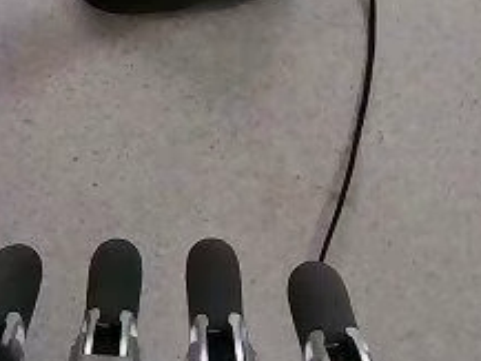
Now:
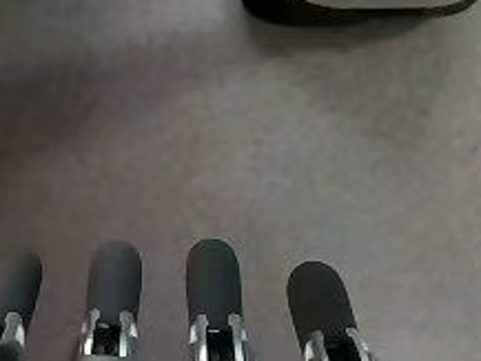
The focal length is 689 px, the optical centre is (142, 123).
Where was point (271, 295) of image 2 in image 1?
out of view
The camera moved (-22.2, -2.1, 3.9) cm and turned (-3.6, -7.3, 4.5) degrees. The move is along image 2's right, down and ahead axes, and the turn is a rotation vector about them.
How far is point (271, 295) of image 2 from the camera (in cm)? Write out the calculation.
In image 1: out of view, so can't triangulate
Depth ≈ 64.3 cm
